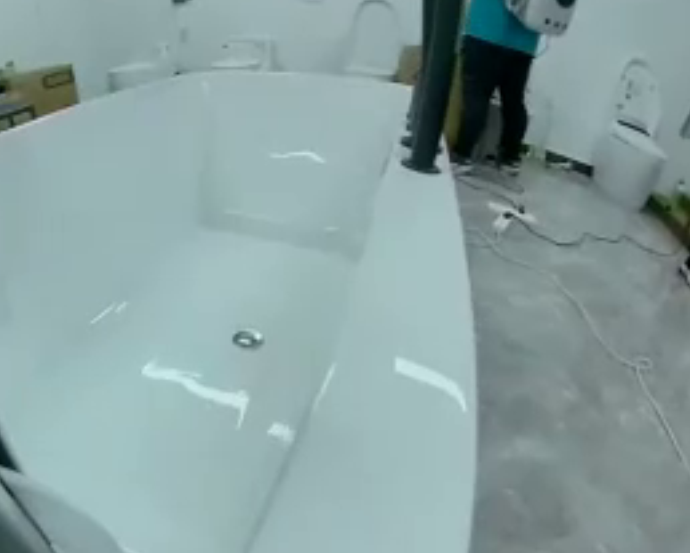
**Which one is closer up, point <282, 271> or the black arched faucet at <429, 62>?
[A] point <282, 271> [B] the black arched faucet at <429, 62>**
[B]

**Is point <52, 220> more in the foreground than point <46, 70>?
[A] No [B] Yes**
[B]

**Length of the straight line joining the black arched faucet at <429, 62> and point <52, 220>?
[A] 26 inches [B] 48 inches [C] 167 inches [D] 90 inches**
[A]

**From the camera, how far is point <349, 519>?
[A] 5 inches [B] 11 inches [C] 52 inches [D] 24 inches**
[A]

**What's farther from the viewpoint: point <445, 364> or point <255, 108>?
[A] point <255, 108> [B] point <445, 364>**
[A]

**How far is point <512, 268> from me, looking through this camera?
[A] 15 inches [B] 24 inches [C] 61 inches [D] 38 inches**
[C]

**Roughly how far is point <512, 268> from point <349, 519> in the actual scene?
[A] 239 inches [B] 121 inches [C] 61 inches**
[C]

